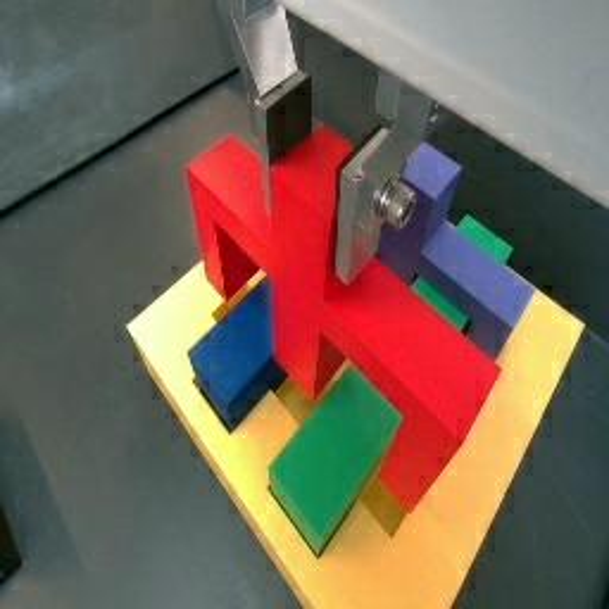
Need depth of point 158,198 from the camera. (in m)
0.395 m.

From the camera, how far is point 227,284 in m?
0.228 m.

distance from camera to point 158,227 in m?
0.376 m.

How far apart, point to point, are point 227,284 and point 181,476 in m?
0.115 m.

